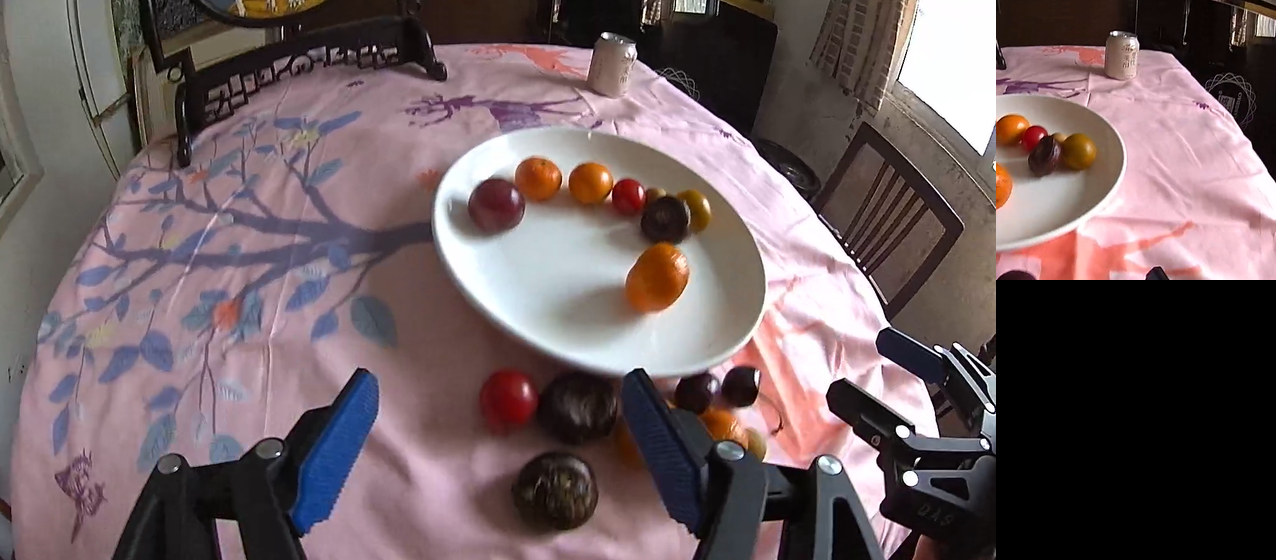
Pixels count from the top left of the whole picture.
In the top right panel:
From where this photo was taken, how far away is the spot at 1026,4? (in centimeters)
112.9 cm
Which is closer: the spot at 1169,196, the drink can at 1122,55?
The spot at 1169,196
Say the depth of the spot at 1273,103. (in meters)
1.348 m
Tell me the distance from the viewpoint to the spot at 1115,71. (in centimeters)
55.2 cm
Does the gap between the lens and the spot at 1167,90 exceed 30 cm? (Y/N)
Y
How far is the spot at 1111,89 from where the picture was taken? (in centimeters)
49.8 cm
